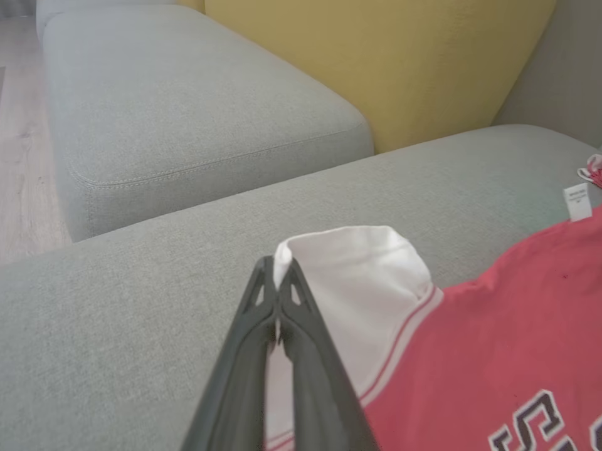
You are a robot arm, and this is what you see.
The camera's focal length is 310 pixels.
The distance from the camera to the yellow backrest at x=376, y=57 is 63 centimetres.
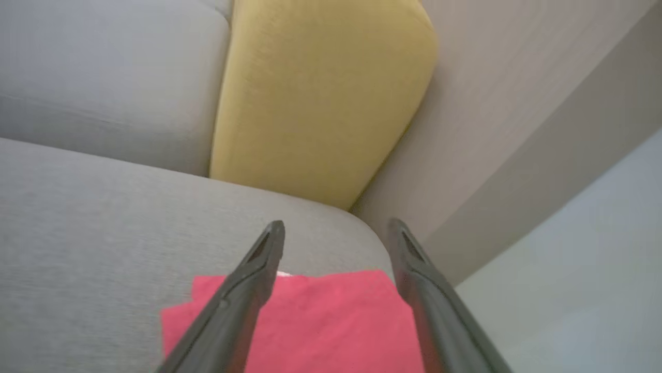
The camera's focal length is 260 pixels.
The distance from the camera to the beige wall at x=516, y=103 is 33 centimetres.
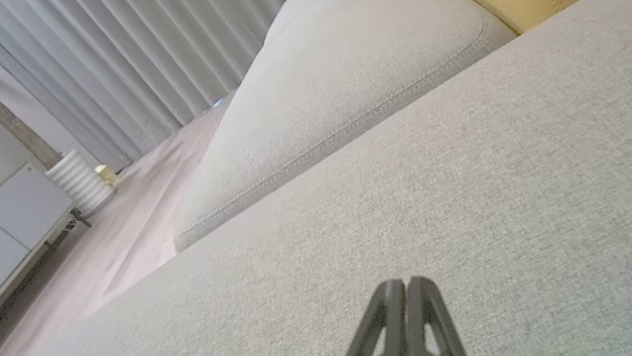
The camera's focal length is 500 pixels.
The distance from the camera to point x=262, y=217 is 43 centimetres.
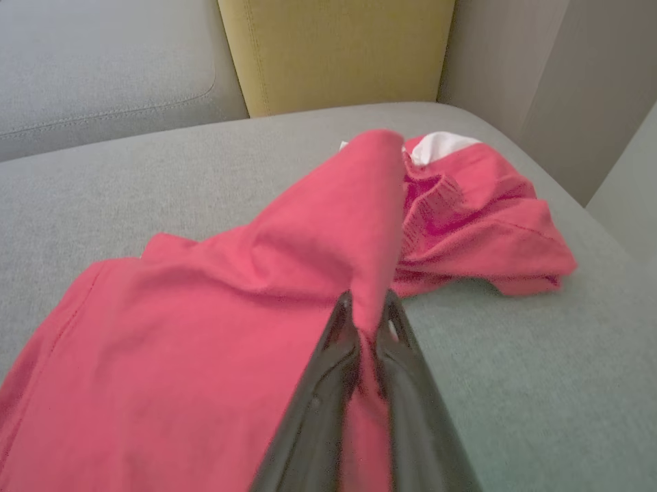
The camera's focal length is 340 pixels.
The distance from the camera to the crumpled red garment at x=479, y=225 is 21 centimetres.
